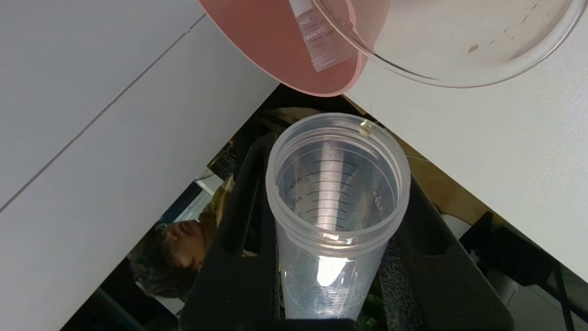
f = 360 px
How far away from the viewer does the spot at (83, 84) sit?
That's 32.7 cm.

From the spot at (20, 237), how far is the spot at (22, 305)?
They're about 16.6 cm apart.

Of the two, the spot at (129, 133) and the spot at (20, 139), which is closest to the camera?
the spot at (20, 139)

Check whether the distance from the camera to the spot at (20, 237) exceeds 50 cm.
no

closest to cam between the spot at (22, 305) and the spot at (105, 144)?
It's the spot at (105, 144).

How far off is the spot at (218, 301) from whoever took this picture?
Roughly 6.9 cm.

